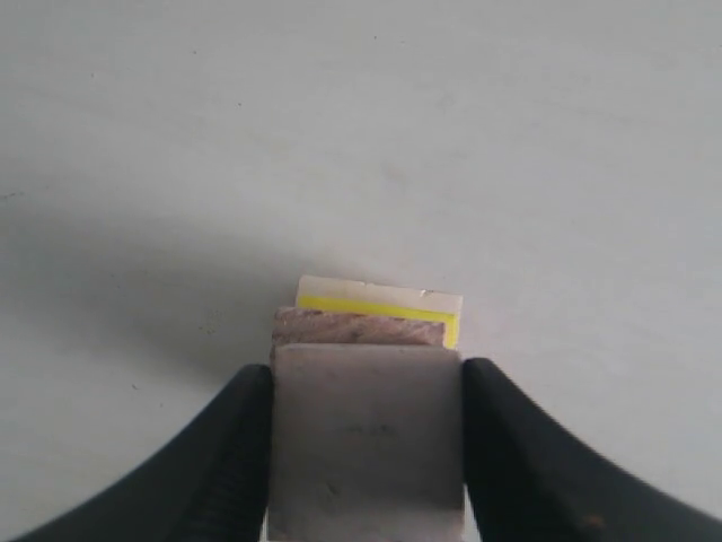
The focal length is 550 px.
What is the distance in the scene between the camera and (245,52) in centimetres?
37.0

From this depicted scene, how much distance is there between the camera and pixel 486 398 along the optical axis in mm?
98

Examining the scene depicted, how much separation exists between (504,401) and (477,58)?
31.3cm

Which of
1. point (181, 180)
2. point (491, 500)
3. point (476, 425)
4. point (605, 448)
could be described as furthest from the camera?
point (181, 180)

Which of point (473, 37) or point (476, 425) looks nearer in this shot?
point (476, 425)

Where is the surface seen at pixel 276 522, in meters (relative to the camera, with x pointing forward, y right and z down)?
(0.064, -0.009, 0.031)

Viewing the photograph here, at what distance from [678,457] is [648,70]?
23.8 centimetres

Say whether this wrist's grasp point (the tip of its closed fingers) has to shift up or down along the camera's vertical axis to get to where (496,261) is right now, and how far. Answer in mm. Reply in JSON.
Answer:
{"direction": "up", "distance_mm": 26}

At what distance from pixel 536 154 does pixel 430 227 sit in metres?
0.082

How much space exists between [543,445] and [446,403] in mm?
27

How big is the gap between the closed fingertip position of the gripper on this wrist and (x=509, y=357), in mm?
236

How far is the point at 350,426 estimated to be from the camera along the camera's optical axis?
102 mm

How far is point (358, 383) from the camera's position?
107 mm

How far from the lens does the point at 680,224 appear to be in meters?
0.345

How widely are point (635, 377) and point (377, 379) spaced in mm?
281

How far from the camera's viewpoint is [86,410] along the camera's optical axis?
34.3 centimetres

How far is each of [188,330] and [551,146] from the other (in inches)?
10.05

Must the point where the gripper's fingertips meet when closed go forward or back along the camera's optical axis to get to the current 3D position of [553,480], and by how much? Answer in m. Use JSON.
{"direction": "back", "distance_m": 0.048}

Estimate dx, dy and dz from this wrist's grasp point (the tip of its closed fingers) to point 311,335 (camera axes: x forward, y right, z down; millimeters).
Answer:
(36, -15, -9)

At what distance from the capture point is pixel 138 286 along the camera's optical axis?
1.153ft

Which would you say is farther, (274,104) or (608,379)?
(274,104)

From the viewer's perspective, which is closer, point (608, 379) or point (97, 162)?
point (608, 379)

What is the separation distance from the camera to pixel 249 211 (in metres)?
0.355

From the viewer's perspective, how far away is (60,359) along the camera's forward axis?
348 mm

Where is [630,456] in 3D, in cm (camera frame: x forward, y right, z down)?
(32.6, 15.7, 12.0)

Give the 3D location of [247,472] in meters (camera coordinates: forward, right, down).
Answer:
(0.092, -0.018, 0.037)

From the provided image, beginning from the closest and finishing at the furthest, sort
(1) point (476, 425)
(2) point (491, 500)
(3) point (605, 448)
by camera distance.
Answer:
(2) point (491, 500)
(1) point (476, 425)
(3) point (605, 448)
